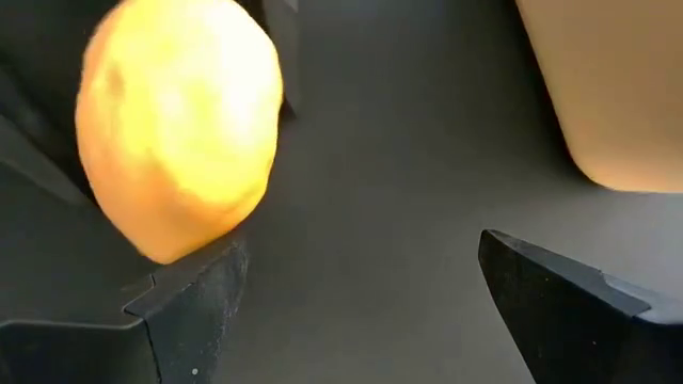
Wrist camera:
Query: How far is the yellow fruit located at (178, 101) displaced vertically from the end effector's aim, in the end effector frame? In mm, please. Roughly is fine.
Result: 47 mm up
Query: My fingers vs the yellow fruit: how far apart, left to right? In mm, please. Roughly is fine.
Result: 52 mm left
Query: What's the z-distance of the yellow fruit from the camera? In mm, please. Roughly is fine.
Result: Approx. 89 mm
